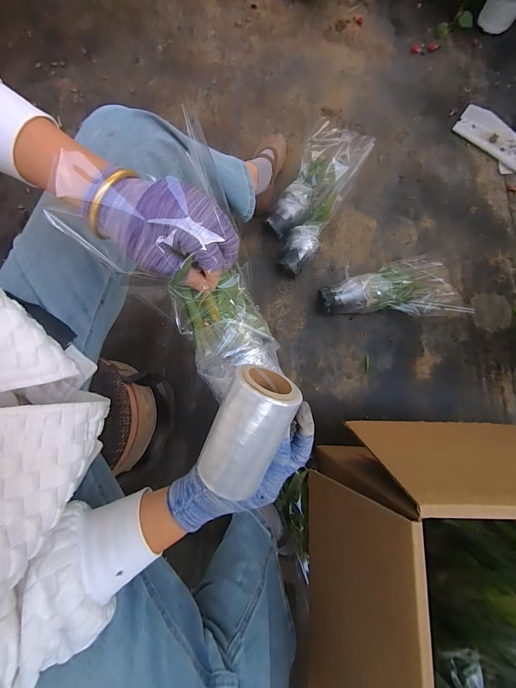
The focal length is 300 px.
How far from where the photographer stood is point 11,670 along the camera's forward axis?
0.821ft

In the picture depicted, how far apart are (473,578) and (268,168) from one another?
897mm

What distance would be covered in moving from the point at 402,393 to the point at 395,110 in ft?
2.788

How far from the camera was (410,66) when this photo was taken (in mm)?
903

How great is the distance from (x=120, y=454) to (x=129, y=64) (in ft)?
3.563

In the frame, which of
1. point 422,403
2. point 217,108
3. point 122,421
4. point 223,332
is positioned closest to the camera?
point 223,332

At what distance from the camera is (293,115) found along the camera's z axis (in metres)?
0.857

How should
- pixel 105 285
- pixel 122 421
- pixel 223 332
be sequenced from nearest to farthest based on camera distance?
pixel 223 332 < pixel 105 285 < pixel 122 421

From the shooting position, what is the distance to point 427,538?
597 millimetres

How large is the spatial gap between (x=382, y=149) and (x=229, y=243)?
84.6cm

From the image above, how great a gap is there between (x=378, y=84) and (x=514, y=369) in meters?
0.924

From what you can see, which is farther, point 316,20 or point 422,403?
point 316,20

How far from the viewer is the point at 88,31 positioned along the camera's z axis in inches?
32.72

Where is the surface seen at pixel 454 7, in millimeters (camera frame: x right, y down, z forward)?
(618, -1070, 874)

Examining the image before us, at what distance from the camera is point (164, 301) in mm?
730

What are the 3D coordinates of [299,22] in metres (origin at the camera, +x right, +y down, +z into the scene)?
(0.135, -1.065, 0.901)

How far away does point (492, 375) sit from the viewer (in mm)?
773

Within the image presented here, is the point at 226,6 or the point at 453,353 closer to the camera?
the point at 453,353

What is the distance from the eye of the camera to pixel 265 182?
739 mm

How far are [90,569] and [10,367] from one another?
7.70 inches

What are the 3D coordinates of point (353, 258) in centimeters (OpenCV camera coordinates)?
(25.7, -24.1, 80.7)

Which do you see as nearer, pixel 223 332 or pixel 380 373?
pixel 223 332

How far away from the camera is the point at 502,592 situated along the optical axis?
0.445 meters
